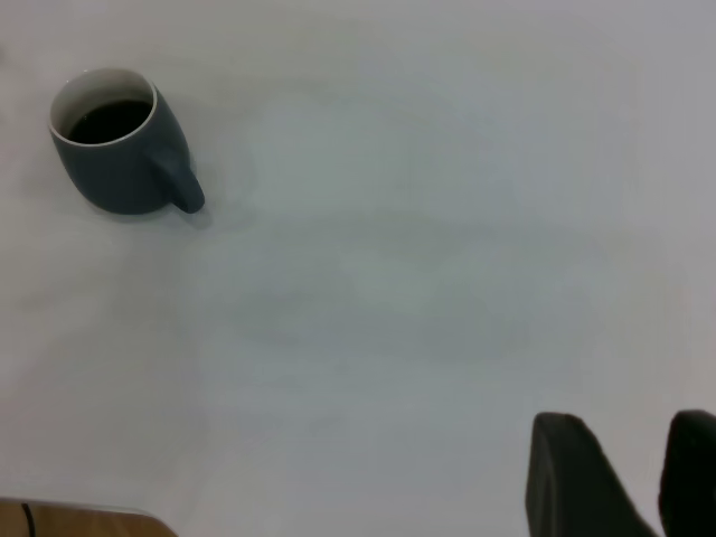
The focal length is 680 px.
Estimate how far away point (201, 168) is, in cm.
60.8
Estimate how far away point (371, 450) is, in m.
0.484
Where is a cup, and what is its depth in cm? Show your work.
Location: (123, 168)
Opposite edges: (90, 71), (150, 211)
Size in the image = sqrt((150 - 90)^2 + (211 - 71)^2) = 152 px
True size ≈ 12.0 cm
Depth = focal length * true size / size in the image = 680 * 12.0 / 152 = 53.7 cm
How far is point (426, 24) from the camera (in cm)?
70.5
